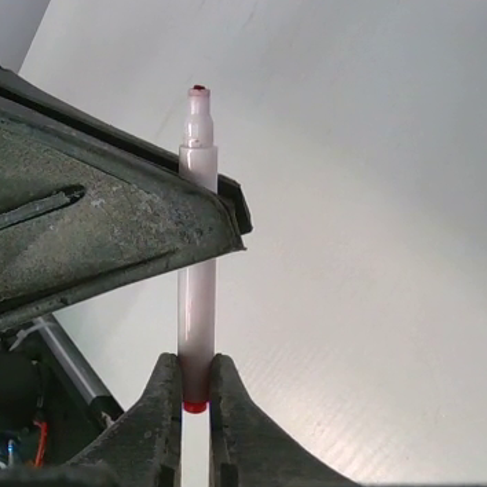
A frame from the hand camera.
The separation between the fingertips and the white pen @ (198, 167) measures 2in.
